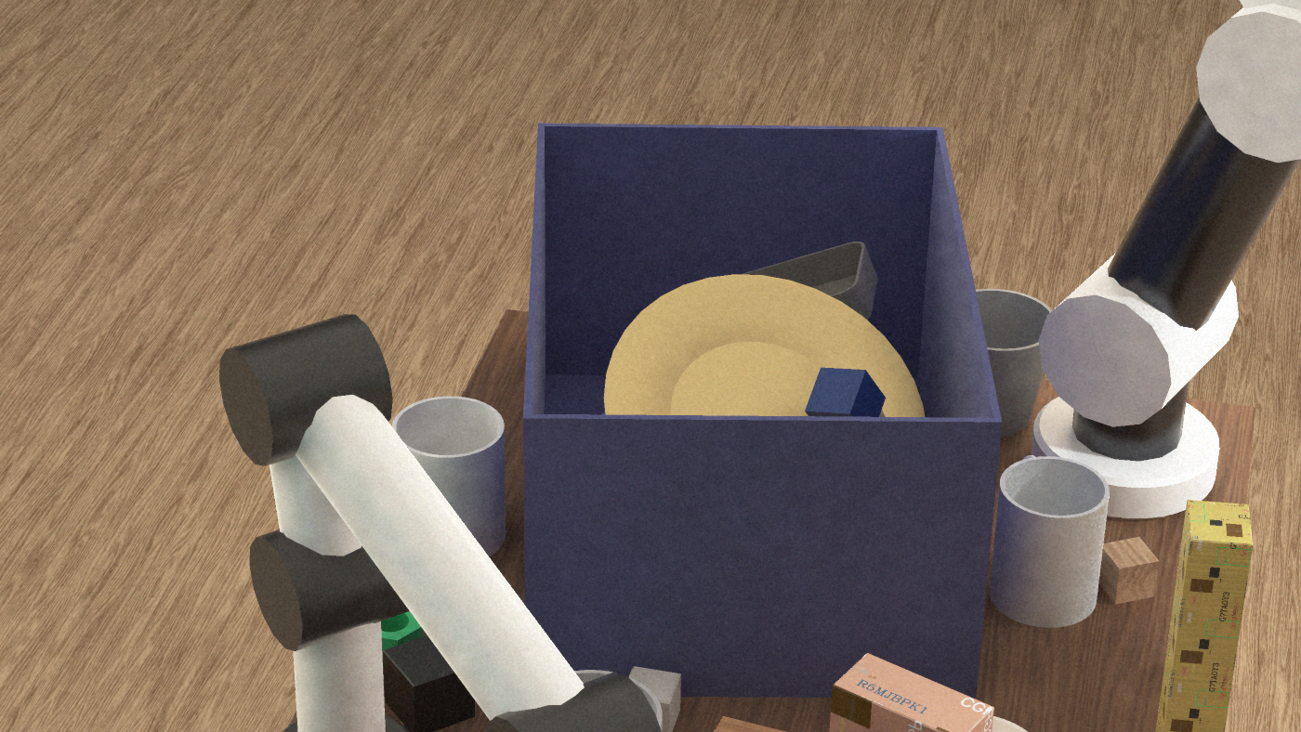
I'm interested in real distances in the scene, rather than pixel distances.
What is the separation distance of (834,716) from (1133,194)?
220.1cm

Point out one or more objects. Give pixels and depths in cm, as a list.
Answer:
- mug (1048, 541): 199.7 cm
- block (845, 394): 199.2 cm

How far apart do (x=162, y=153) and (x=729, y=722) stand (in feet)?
7.205

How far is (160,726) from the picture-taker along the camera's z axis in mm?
2877

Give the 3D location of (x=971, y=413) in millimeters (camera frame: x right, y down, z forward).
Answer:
(214, 32, 1965)

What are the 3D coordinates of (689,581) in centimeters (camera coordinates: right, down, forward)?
(2.5, 14.0, 191.4)

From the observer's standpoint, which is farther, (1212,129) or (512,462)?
(512,462)

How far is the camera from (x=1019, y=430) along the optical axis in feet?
7.357

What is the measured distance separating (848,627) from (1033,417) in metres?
0.387

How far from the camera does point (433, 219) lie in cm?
374.1

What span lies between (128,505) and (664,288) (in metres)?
1.121

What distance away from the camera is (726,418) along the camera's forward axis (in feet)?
6.068

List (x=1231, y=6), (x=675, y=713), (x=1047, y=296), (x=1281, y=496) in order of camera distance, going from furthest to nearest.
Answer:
(x=1231, y=6), (x=1047, y=296), (x=1281, y=496), (x=675, y=713)

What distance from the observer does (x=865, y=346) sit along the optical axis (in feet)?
6.813

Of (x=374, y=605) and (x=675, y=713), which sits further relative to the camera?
(x=675, y=713)

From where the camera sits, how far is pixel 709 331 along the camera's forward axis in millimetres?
2063

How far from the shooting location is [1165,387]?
2.075 metres

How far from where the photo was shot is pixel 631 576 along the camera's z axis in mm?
1912
